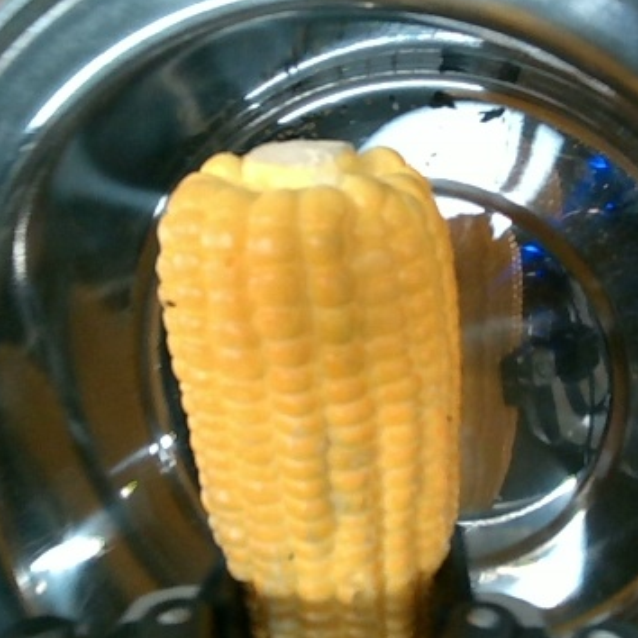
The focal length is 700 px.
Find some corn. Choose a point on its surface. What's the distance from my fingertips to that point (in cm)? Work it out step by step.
Where the fingertips would meet: at (351, 563), depth: about 16.4 cm
Corn: at (307, 289), depth: about 10.4 cm
Ahead = object depth - fingertip depth = 10.4 - 16.4 = -6.0 cm
Right of the fingertips: about -0.3 cm
Down from the fingertips: about -6.3 cm
Distance = sqrt(ahead^2 + right^2 + down^2) = sqrt((-6.0)^2 + (-0.3)^2 + (-6.3)^2) = 8.7 cm
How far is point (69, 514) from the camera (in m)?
0.207
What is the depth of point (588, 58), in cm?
14.7
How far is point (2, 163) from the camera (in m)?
0.169
